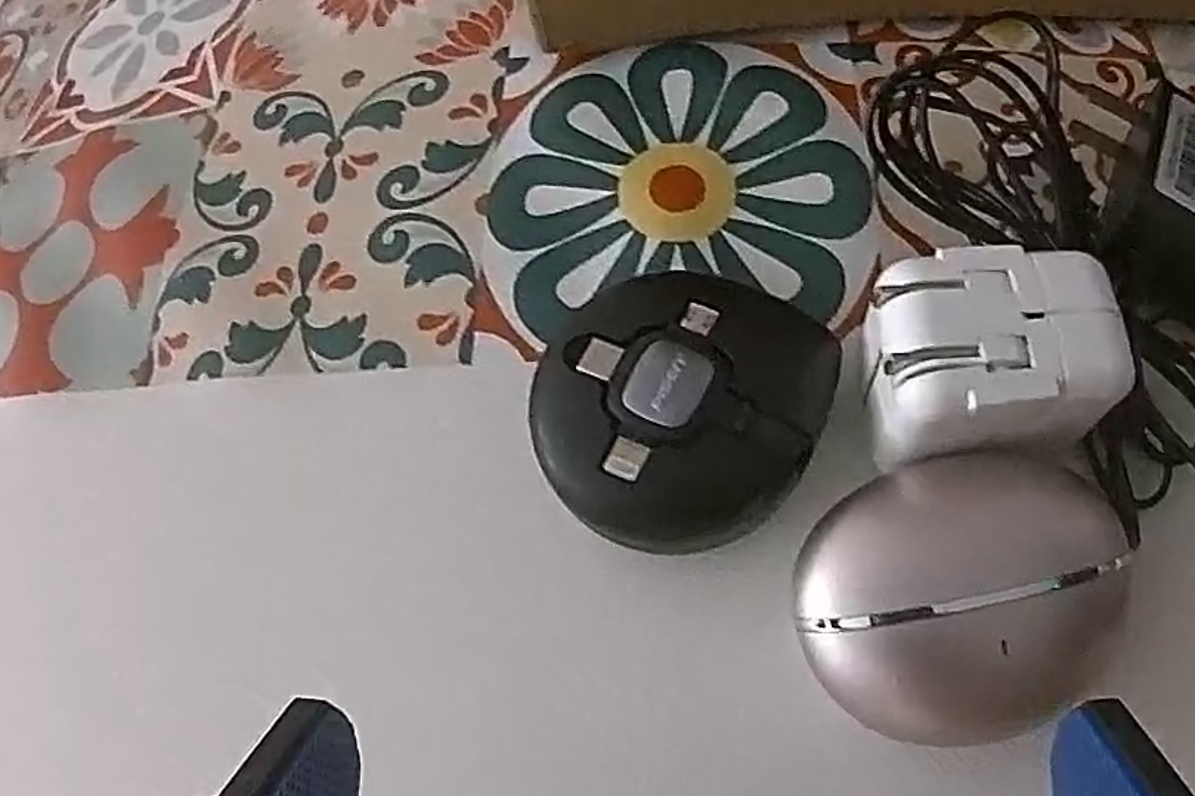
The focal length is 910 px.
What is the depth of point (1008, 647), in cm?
14.3
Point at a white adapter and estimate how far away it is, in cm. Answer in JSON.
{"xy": [981, 343], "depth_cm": 14.3}
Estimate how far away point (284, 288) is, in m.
0.204
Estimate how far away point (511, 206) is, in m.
0.208
